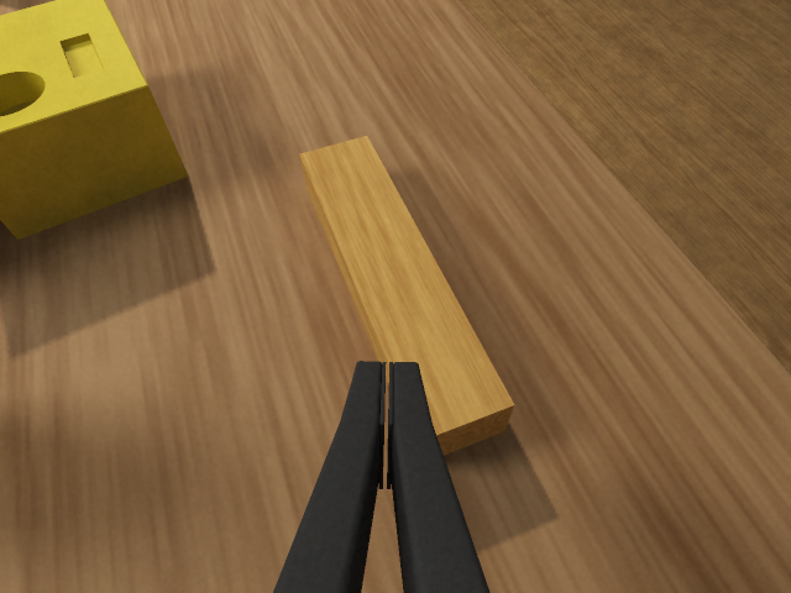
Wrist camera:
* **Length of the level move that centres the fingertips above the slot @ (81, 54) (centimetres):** 22
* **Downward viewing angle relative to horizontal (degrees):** 55
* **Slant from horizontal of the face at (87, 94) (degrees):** 0
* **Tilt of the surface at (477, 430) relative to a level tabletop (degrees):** 90
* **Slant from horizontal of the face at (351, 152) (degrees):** 0
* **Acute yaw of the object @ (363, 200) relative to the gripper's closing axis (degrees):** 68
